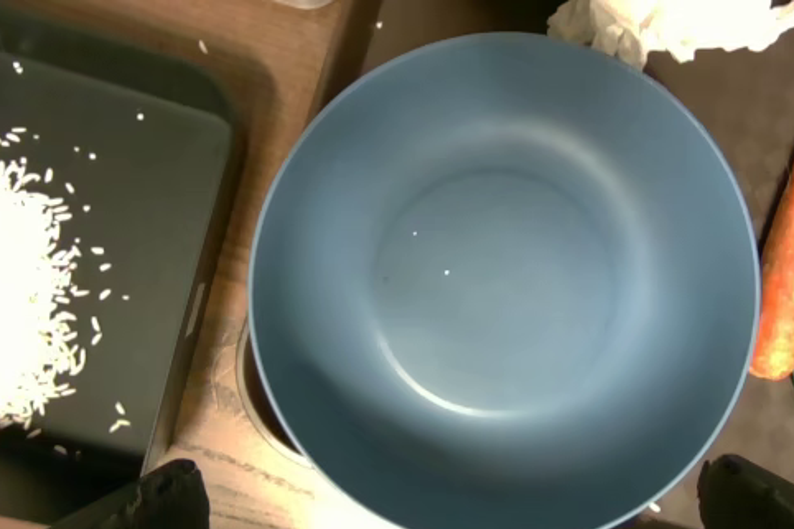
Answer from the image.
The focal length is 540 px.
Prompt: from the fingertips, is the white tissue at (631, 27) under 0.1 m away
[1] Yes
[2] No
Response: 2

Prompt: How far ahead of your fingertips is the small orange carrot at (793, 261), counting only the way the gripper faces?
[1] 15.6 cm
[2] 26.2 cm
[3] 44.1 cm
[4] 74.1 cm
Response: 1

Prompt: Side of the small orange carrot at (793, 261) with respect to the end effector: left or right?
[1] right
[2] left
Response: 1

